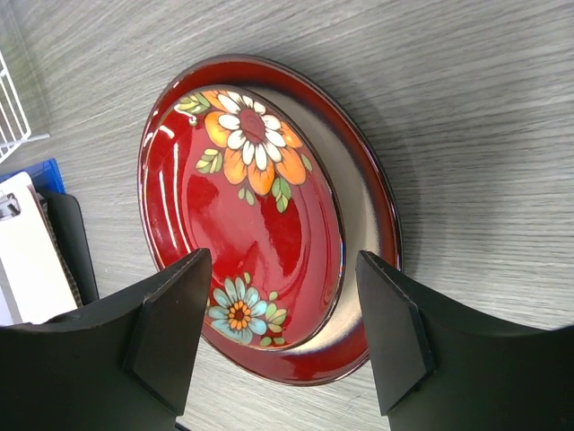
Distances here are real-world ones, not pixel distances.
Q: How far off is point 163,200 from point 106,109? Tell me briefly.
A: The estimated distance from point 163,200 to point 106,109 is 11.6 centimeters.
Q: farther from camera: point 123,400 than point 10,112? (Y/N)
A: N.
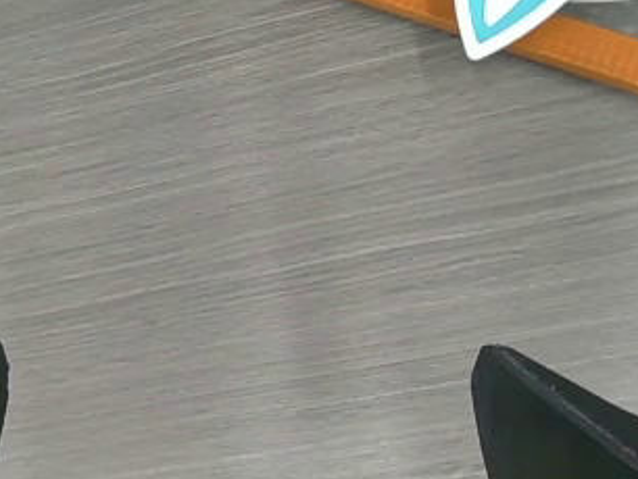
Q: How far off is point 351,19 from point 32,417? Tell me briefly.
A: The estimated distance from point 351,19 to point 32,417 is 24.5 centimeters.
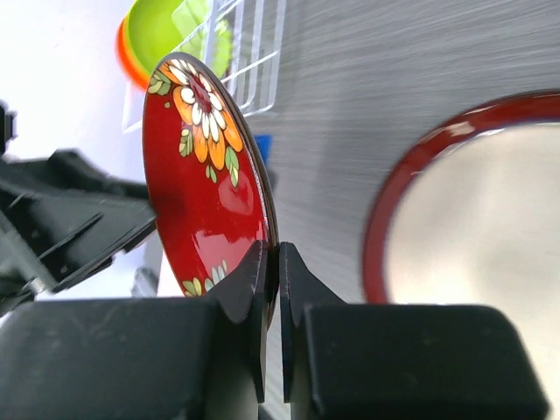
Q: How far off is point 295,94 from point 276,208? Tell me briefly.
A: The estimated distance from point 295,94 to point 276,208 is 13.2 centimeters.
